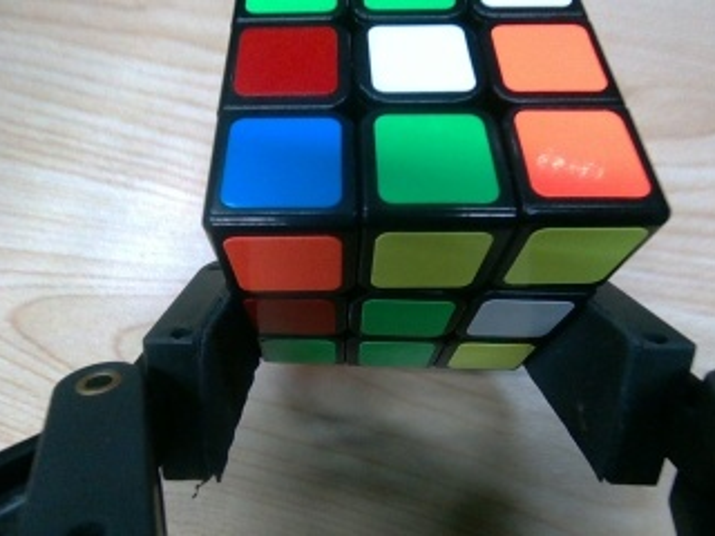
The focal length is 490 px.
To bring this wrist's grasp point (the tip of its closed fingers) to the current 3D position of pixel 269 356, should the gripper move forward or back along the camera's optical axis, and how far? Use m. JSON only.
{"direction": "back", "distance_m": 0.018}

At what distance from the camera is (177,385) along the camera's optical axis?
0.067 metres

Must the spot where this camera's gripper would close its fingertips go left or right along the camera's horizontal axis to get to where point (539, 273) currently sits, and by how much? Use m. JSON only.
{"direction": "right", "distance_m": 0.019}

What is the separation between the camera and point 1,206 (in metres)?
0.141

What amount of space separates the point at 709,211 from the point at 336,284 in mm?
128

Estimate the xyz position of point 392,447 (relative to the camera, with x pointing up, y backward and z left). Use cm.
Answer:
(-4.0, -10.8, -0.8)

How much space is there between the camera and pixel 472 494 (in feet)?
0.339

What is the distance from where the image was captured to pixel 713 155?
0.495ft

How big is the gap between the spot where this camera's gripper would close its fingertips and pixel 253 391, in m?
0.038

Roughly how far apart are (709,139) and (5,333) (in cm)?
21.0

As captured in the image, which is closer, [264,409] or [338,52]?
[338,52]

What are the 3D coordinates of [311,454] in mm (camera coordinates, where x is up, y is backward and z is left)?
(-41, -107, 10)

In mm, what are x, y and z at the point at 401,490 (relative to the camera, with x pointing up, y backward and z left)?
(-47, -104, -9)

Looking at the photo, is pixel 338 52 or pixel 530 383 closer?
pixel 338 52

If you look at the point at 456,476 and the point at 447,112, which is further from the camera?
the point at 456,476

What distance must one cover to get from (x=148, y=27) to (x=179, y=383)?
167mm

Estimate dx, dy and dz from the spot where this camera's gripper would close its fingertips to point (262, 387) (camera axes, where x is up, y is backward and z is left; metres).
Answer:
(-0.022, -0.002, 0.028)

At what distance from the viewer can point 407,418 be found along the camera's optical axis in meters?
0.111

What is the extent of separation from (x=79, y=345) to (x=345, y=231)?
95mm

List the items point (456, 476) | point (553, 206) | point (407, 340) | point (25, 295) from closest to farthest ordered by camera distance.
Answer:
point (553, 206) → point (407, 340) → point (456, 476) → point (25, 295)

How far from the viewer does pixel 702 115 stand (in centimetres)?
15.9

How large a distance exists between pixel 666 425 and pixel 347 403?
0.209 feet

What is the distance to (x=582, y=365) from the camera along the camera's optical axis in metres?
0.079

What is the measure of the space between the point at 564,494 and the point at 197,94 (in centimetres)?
15.8

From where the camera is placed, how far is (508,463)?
0.350ft

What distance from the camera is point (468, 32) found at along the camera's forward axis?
0.071m

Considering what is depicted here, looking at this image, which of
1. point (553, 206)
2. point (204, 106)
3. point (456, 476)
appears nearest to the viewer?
point (553, 206)
